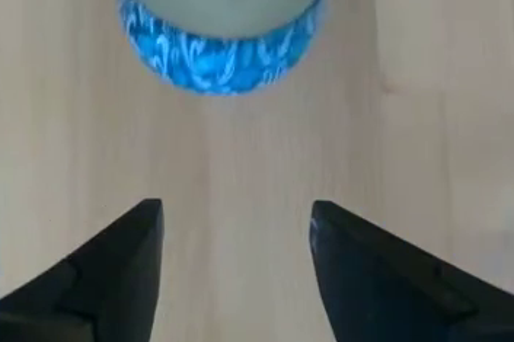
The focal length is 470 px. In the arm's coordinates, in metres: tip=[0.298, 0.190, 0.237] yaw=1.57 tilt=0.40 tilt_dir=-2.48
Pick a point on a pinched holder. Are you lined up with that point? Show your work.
Pinched holder: at (222, 5)
Spot straight below the gripper: (280, 171)
Gap right in the picture ≈ -0.012 m
Gap up in the picture ≈ 0.057 m
Picture right, in the arm's axes = (cos(yaw), sin(yaw)) = (cos(1.57), sin(1.57)) = (0.001, 1.000)
Picture up, in the arm's axes = (-sin(yaw), cos(yaw)) = (-1.000, 0.001)
Move = gap right * picture right + gap up * picture up = -0.012 * (0.001, 1.000) + 0.057 * (-1.000, 0.001) = (-0.057, -0.012) m
New position = tip + move = (0.298, 0.190) + (-0.057, -0.012) = (0.241, 0.178) m
Distance to move = sqrt((-0.057)^2 + (-0.012)^2) = 0.058 m
Lined up (within 0.02 m)? 0.058 >= 0.02, so no
